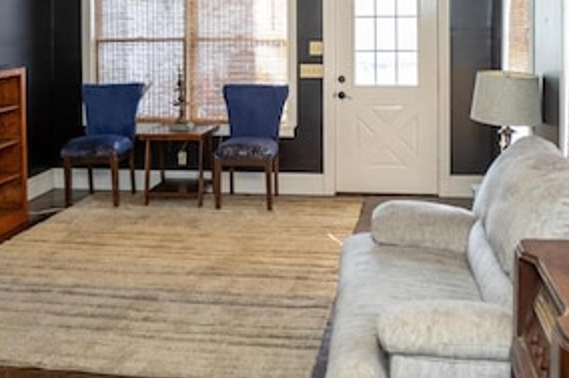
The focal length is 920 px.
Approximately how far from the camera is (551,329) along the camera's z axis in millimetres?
1892

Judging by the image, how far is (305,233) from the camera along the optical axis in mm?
6390

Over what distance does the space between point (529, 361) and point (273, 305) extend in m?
2.55

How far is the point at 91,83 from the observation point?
8057 millimetres

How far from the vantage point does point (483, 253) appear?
358 cm

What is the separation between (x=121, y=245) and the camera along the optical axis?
600cm

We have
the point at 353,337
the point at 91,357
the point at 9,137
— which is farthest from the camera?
the point at 9,137

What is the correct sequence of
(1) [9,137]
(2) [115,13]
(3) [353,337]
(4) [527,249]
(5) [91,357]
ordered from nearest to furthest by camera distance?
(4) [527,249] < (3) [353,337] < (5) [91,357] < (1) [9,137] < (2) [115,13]

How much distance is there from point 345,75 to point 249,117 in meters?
0.95

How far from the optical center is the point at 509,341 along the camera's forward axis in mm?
2652

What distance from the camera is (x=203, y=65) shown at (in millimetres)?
7940

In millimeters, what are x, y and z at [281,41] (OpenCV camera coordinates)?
(-28, -1267, 7823)

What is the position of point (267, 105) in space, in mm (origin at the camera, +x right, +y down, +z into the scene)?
(-141, -684, 7444)

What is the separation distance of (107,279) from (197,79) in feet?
10.4

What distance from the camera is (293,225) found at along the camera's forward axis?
6.64m

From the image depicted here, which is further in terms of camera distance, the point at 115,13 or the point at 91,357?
the point at 115,13

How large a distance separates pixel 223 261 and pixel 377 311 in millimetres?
2483

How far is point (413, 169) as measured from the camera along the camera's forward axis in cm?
783

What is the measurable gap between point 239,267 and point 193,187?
2416mm

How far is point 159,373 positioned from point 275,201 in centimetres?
393

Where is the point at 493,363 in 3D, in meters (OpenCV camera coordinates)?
(0.60, 0.50, 2.67)

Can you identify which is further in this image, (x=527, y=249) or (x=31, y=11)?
(x=31, y=11)
